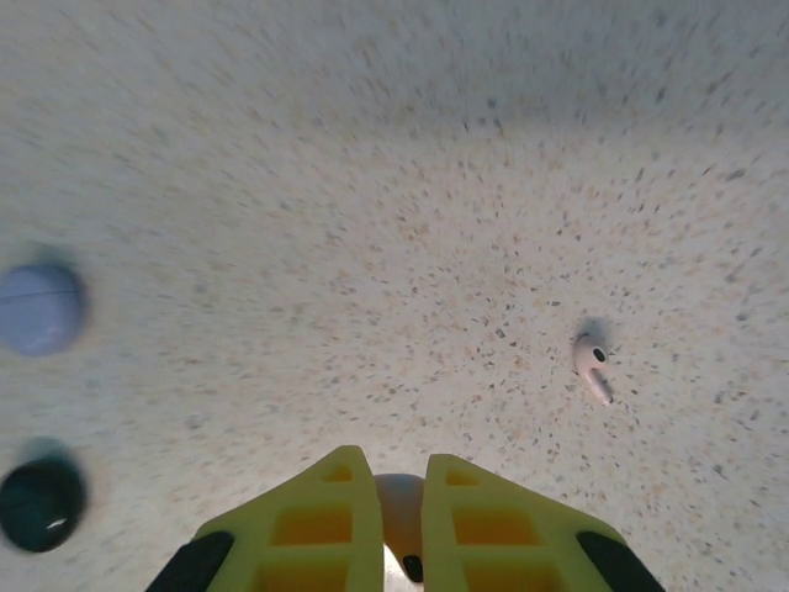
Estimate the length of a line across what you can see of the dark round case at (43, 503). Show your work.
True size ~ 5.0 cm
Opposite edges: (43, 456), (43, 551)
Apparent size = 551 - 456 = 95 px
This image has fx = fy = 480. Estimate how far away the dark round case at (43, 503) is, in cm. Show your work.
Depth = focal length * true size / apparent size = 480 * 5.0 / 95 = 25.3 cm
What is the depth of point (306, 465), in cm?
24.5
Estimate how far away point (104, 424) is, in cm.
26.5
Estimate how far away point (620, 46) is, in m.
0.210
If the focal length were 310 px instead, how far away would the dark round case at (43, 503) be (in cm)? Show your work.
Depth = focal length * true size / apparent size = 310 * 5.0 / 95 = 16.3 cm
